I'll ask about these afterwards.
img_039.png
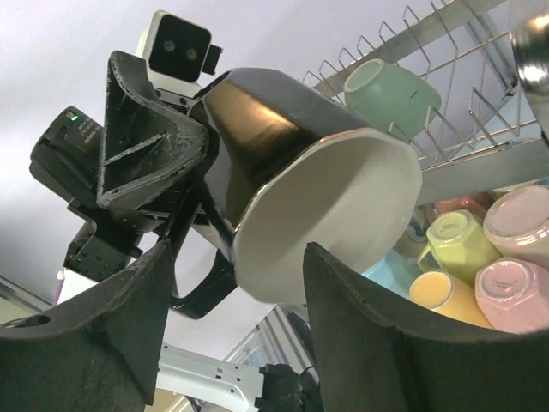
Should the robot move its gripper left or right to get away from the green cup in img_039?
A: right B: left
B
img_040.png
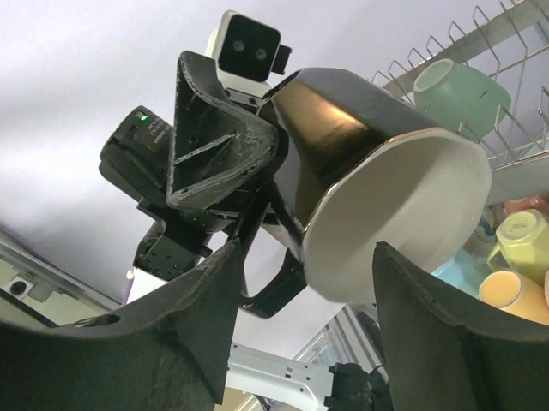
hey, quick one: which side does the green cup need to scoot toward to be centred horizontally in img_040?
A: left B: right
A
